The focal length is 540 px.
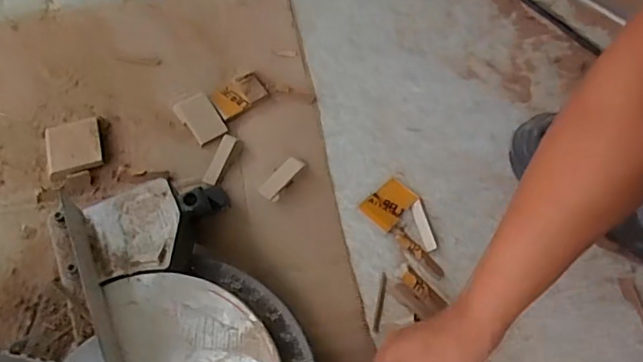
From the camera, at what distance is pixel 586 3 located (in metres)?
0.782

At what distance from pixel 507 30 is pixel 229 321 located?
561 mm

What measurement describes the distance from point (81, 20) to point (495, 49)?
587 mm

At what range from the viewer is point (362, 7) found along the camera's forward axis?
787mm

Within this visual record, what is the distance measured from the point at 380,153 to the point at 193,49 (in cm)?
29.9

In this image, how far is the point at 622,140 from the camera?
35.2cm

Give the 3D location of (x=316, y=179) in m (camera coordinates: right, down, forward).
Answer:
(-0.006, -0.002, 0.665)

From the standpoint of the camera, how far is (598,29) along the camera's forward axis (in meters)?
0.760

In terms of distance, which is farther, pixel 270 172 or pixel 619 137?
pixel 270 172

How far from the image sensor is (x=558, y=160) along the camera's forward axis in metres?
0.369

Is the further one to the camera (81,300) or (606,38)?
(606,38)

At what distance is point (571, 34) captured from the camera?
758mm

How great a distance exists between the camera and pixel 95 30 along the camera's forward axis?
30.14 inches

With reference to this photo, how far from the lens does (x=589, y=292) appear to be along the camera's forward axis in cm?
59.4

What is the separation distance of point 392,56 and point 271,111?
0.623 feet

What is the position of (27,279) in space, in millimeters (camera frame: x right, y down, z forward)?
(-331, 110, 610)

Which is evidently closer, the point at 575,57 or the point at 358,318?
the point at 358,318

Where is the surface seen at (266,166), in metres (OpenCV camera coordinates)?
(-0.068, -0.018, 0.667)

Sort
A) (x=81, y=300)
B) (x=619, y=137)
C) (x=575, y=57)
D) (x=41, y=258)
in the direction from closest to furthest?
(x=619, y=137)
(x=81, y=300)
(x=41, y=258)
(x=575, y=57)

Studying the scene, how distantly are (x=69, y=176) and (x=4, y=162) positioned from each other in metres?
0.091

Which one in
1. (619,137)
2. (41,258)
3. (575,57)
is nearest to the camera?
(619,137)

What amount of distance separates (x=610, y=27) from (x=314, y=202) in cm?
48.9

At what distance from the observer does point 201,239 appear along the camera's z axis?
2.086ft
